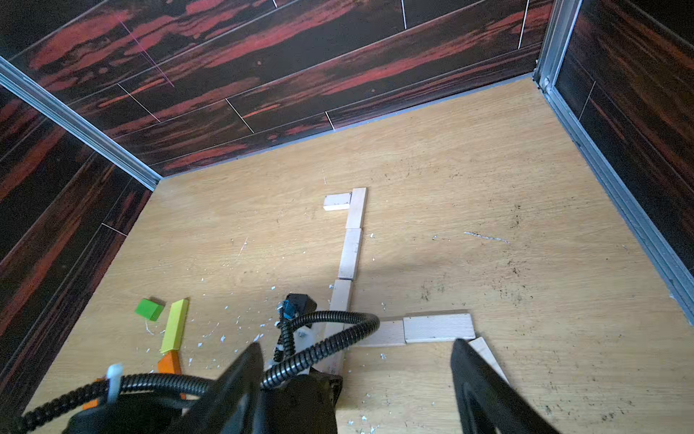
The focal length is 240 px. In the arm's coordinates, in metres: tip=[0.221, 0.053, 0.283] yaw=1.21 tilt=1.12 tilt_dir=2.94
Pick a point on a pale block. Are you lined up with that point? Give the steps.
Pale block: at (452, 326)
Where the gripper would land if lowered vertically: (420, 390)
Error right in the image ≈ 0.052 m
Error up in the image ≈ 0.064 m
Image right, in the arm's axes = (cos(yaw), sin(yaw)) = (cos(1.21), sin(1.21)) = (0.353, 0.936)
Image up, in the arm's axes = (-sin(yaw), cos(yaw)) = (-0.936, 0.353)
Move = error right * image right + error up * image up = 0.052 * (0.353, 0.936) + 0.064 * (-0.936, 0.353) = (-0.042, 0.071) m
Target = tip + move = (0.221, 0.053) + (-0.042, 0.071) = (0.179, 0.124) m
Distance to move = sqrt((-0.042)^2 + 0.071^2) = 0.082 m
Lined up (within 0.02 m)? 0.082 >= 0.02, so no
